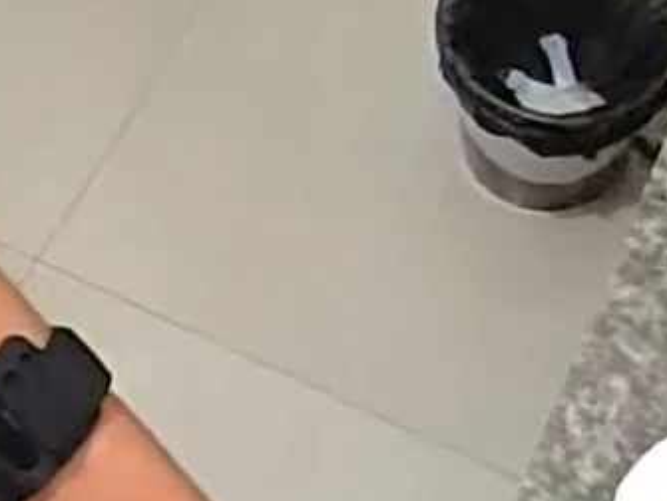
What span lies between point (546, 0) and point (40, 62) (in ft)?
2.956

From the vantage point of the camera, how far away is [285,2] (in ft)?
5.636

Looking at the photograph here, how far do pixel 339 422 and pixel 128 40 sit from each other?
774mm

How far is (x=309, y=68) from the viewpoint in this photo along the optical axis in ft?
5.691

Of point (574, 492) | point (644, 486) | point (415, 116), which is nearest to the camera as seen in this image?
point (644, 486)

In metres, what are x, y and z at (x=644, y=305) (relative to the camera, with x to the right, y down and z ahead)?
(0.133, 0.023, 0.549)

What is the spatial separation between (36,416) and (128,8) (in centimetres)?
154.7

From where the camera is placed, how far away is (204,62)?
5.928ft

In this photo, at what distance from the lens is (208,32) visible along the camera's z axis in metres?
1.791

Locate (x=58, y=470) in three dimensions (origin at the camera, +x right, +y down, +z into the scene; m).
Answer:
(-0.078, 0.062, 0.369)

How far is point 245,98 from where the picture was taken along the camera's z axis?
1800 millimetres

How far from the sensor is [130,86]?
1870 mm

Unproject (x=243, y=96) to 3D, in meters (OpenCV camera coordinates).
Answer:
(-0.127, -0.218, 1.800)

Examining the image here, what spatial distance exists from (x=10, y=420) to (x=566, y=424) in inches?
10.15

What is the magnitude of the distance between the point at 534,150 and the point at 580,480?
30.38 inches

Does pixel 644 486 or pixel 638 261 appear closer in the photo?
pixel 644 486

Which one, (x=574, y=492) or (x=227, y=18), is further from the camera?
(x=227, y=18)

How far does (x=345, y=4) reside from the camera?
65.40 inches

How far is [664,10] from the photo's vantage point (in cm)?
123.6

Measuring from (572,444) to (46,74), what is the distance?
1500mm

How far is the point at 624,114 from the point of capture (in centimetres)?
119.7

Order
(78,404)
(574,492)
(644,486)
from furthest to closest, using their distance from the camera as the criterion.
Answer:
(574,492) → (644,486) → (78,404)
